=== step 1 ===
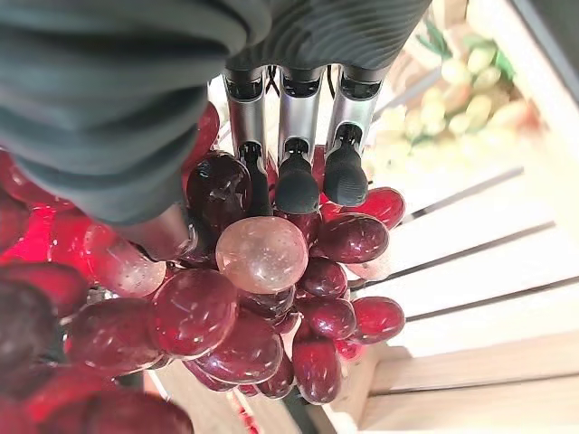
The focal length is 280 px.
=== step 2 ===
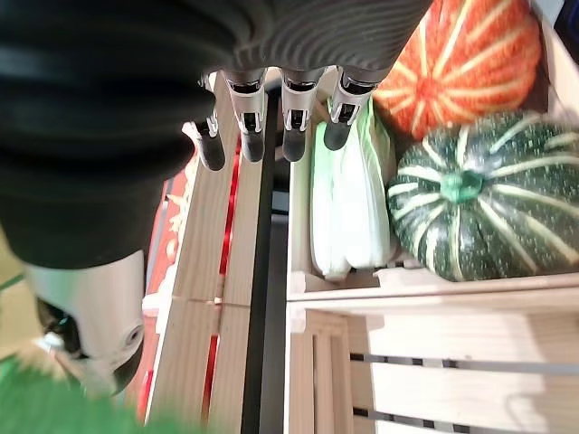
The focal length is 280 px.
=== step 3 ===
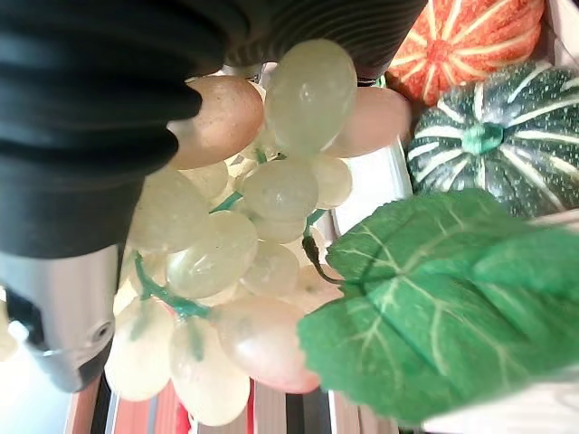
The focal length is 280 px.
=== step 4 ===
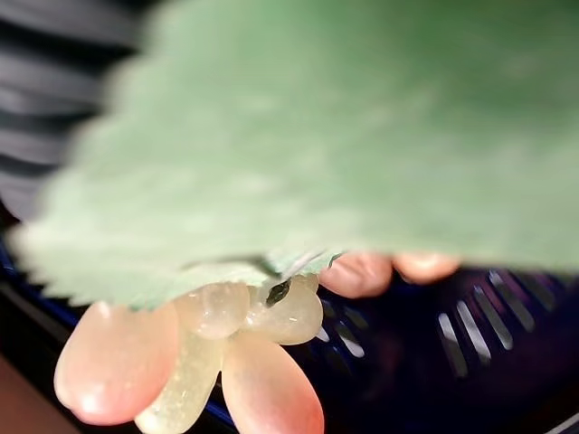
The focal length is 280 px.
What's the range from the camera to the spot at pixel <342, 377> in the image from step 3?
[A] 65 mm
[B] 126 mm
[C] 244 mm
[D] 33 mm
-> A
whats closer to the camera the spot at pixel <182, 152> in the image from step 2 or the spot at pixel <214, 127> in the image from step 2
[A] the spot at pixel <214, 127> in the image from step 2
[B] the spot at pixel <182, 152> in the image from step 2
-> B
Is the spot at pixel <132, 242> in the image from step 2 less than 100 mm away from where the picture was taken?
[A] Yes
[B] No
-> A
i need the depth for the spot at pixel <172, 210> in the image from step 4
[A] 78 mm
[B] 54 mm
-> B
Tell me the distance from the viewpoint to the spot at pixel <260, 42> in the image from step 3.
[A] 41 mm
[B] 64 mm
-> B
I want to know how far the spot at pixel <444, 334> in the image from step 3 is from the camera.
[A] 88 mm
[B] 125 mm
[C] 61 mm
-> C
